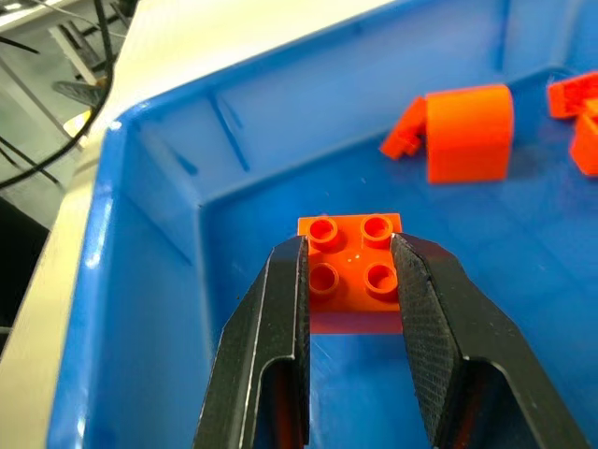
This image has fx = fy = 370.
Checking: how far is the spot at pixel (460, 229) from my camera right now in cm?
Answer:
Roughly 15.7 centimetres.
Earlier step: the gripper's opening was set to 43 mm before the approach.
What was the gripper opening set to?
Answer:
43 mm
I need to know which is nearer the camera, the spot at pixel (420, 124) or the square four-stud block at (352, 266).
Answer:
The square four-stud block at (352, 266) is nearer.
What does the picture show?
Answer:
A gripper's two dark jaws reach into a blue tray holding a few orange plastic pieces, one of them a studded block between the jaws.
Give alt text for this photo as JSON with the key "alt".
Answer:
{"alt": "Dark gripper jaws around an orange studded block in a blue tray, with other orange pieces nearby"}
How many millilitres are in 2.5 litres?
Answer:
2,500 millilitres
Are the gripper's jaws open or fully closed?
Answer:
The jaws are open, with a gap between them.
